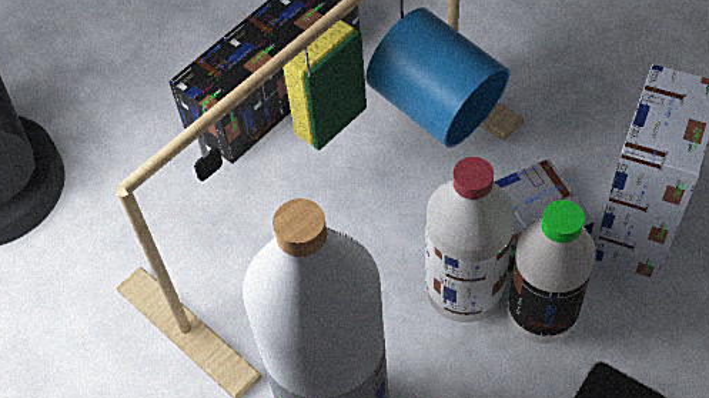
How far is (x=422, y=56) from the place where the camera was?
2.719 ft

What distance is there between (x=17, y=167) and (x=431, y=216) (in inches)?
14.99

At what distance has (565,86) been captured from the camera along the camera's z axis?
3.293 feet

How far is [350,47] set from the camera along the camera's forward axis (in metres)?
0.806

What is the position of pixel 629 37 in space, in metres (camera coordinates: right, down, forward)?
(0.285, -0.167, 1.034)

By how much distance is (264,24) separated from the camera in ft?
3.191

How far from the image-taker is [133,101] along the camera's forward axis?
1026mm

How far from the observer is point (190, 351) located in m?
0.850

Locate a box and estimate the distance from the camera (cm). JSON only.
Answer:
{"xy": [247, 59], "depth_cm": 94.9}

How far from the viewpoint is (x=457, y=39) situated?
0.840 metres

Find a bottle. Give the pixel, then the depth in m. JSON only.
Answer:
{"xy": [468, 243], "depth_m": 0.759}

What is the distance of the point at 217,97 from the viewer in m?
0.925

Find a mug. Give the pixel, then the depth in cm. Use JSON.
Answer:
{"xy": [437, 76], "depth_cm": 82.2}

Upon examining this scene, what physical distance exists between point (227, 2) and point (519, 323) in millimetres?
500

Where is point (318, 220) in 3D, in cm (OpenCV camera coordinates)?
(-2.0, 1.2, 56.2)
